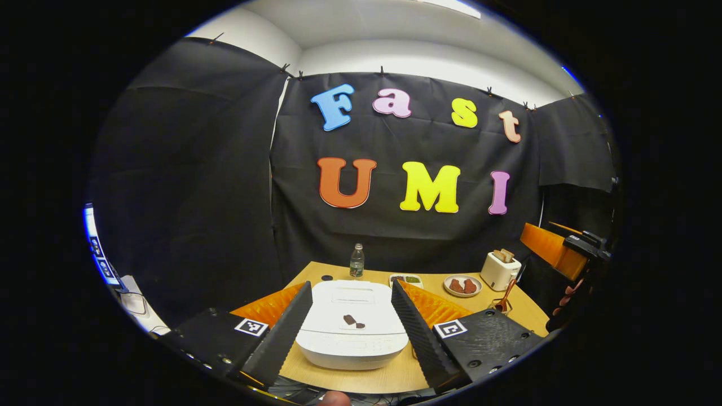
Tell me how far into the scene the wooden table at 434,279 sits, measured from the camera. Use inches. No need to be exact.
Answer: Roughly 29 in from the viewpoint.
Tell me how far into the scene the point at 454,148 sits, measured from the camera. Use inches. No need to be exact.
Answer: Roughly 34 in from the viewpoint.
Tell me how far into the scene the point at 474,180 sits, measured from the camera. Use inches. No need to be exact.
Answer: Roughly 34 in from the viewpoint.
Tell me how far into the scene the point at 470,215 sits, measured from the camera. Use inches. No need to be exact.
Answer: Roughly 35 in from the viewpoint.
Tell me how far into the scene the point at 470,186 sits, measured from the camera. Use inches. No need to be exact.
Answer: Roughly 34 in from the viewpoint.
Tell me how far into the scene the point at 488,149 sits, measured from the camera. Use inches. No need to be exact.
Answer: Roughly 32 in from the viewpoint.
